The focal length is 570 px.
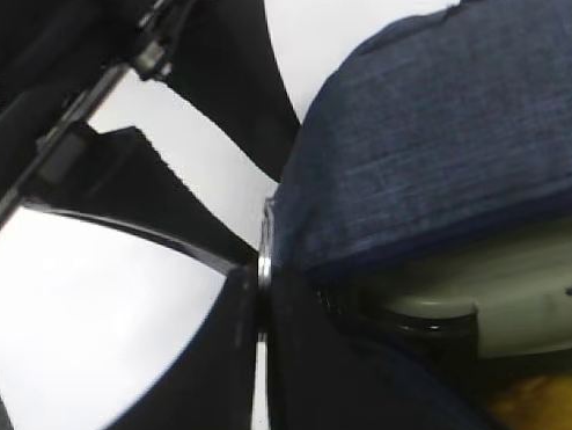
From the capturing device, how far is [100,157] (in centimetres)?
14.6

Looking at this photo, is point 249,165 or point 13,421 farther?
point 249,165

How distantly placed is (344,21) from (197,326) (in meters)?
0.25

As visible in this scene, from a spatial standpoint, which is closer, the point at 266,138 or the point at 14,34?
the point at 14,34

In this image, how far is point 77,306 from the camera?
31.2 centimetres

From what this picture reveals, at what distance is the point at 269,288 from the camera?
106 mm

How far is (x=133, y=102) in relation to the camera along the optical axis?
0.38 meters

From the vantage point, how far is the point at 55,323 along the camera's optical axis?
1.007 feet

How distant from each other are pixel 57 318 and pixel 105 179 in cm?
19.1

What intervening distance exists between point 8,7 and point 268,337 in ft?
0.29

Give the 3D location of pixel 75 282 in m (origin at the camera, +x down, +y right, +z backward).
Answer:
(0.037, -0.118, -0.319)

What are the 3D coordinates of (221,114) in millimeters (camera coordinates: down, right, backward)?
(-35, -22, -195)

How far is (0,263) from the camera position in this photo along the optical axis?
32.3 centimetres

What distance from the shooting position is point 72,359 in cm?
29.8

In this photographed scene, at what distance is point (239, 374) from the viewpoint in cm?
7.9

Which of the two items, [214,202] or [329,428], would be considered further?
[214,202]

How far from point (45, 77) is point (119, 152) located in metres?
0.03

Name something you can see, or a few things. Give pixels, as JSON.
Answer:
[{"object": "lunch box", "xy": [520, 296]}]
